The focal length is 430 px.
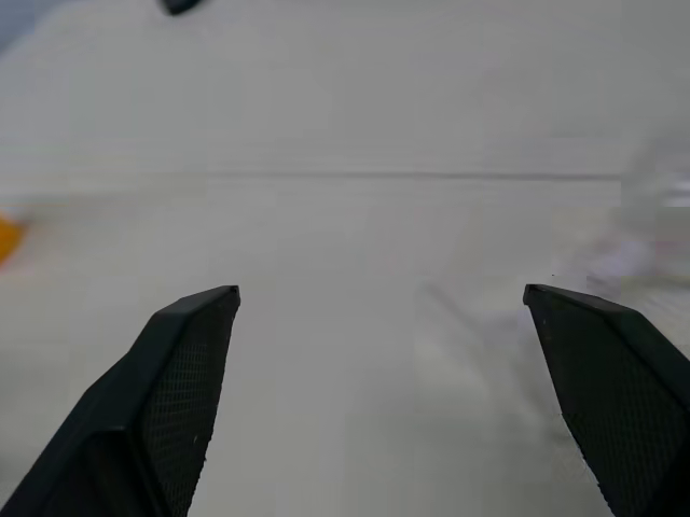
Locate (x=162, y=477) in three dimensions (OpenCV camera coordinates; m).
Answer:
(-0.026, 0.032, 0.061)

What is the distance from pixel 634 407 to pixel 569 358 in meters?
0.02

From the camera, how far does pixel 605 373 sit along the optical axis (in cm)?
7.2

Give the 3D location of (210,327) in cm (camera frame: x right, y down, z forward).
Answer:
(-2.4, 1.4, 8.2)

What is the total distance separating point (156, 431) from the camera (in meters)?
0.06

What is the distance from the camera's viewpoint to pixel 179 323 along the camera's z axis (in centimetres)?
7.1

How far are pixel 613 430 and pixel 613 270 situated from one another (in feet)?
0.53

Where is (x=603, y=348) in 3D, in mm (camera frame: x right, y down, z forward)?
(46, 16, 73)

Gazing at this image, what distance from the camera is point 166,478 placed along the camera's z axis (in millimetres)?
62

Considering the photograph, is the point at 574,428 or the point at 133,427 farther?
the point at 574,428

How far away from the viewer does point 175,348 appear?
6.7cm

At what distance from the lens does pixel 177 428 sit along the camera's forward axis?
2.59 inches

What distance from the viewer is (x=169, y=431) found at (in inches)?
2.51

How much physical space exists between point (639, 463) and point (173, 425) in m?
0.07

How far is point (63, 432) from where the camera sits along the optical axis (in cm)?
5.6

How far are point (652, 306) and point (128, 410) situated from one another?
0.709ft

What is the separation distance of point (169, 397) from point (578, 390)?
73mm

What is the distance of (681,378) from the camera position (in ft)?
0.20

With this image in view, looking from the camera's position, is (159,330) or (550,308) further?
(550,308)
